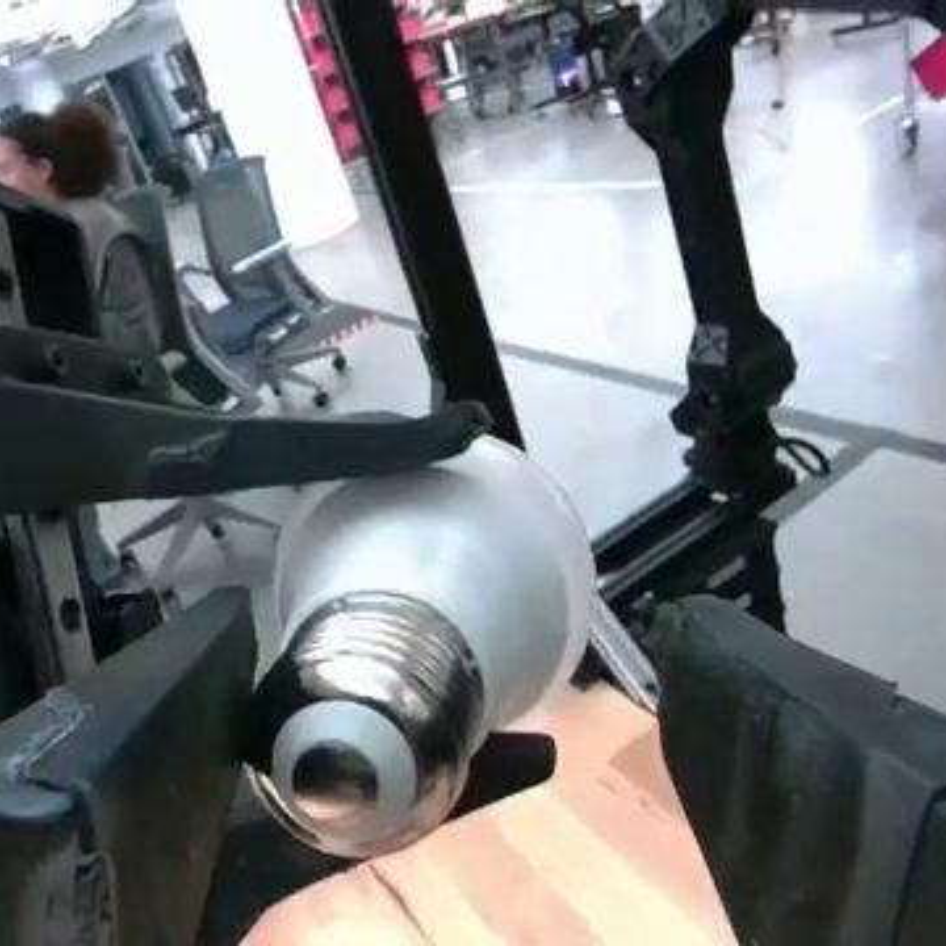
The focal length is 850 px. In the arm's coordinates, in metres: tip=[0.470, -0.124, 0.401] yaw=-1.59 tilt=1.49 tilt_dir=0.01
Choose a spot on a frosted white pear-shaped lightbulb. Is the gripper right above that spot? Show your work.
Frosted white pear-shaped lightbulb: at (437, 576)
Where the gripper would land: (460, 629)
Offset right in the picture ≈ -0.001 m
Offset up in the picture ≈ 0.006 m
Picture right, in the arm's axes = (cos(yaw), sin(yaw)) = (cos(-1.59), sin(-1.59)) = (-0.019, -1.000)
Picture up, in the arm's axes = (-sin(yaw), cos(yaw)) = (1.000, -0.019)
Move = offset right × picture right + offset up × picture up = -0.001 × (-0.019, -1.000) + 0.006 × (1.000, -0.019) = (0.006, 0.001) m
New position = tip + move = (0.470, -0.124) + (0.006, 0.001) = (0.476, -0.123) m
Length of the move = √(0.006² + 0.001²) = 0.006 m
Lined up (within 0.02 m)? 0.006 < 0.02, so yes
